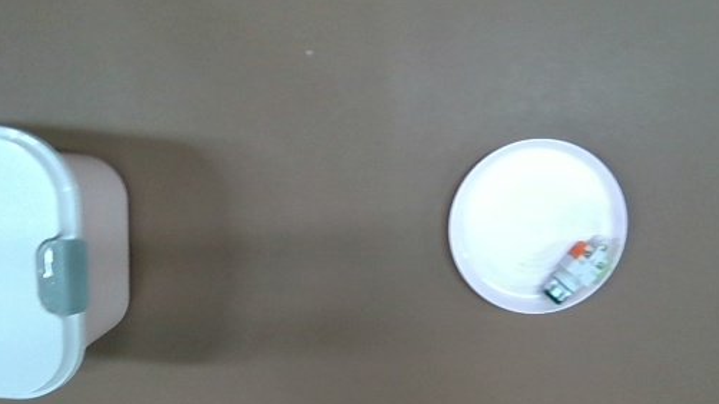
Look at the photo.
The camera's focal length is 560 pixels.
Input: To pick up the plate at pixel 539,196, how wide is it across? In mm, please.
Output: 187
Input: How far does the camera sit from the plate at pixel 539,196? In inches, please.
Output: 23.2
